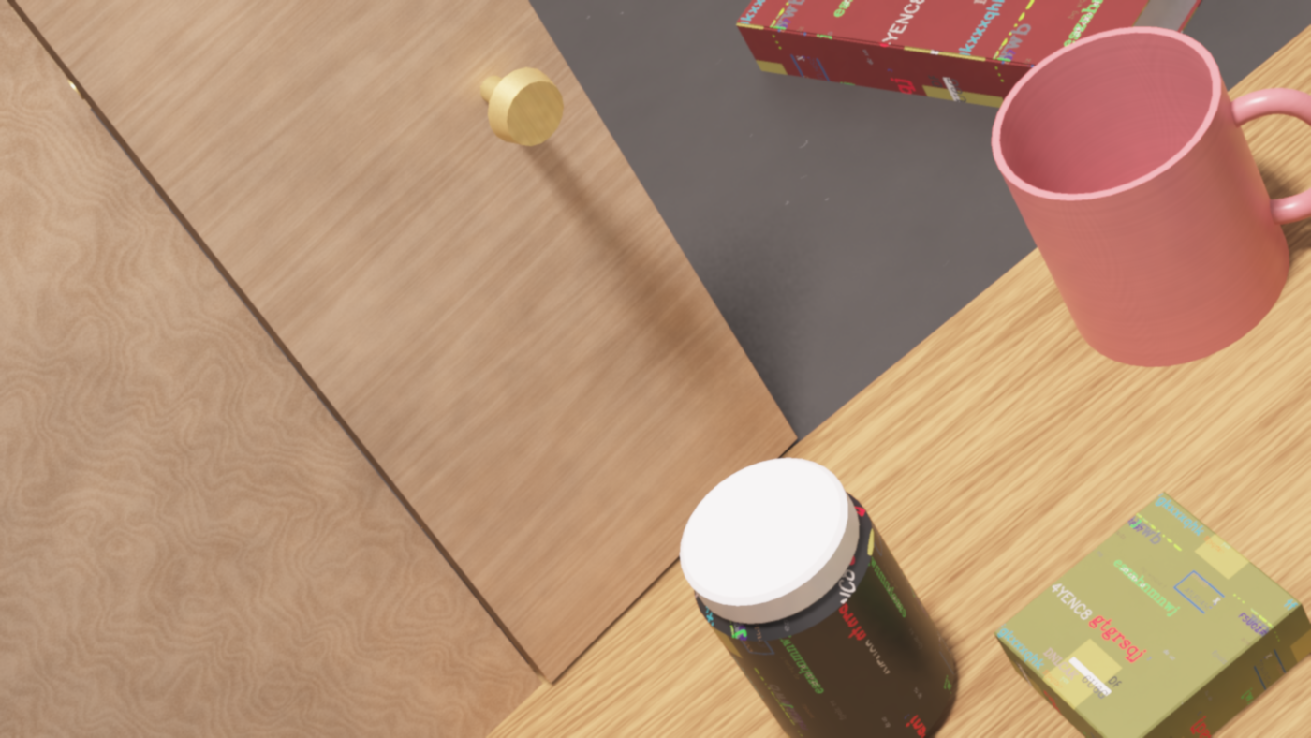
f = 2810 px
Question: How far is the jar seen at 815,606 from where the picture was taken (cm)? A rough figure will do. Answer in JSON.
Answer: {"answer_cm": 98}

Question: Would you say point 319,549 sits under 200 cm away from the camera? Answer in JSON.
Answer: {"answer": true}

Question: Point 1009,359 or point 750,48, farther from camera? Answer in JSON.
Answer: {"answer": "point 750,48"}

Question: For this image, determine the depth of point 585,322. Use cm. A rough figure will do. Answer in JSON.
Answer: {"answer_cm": 107}

